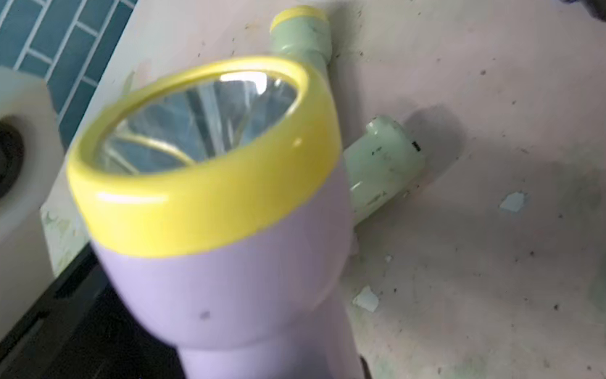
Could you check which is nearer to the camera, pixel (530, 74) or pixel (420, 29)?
Pixel (530, 74) is nearer the lens.
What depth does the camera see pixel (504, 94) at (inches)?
About 10.9 inches.
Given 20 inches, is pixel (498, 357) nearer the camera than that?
Yep.
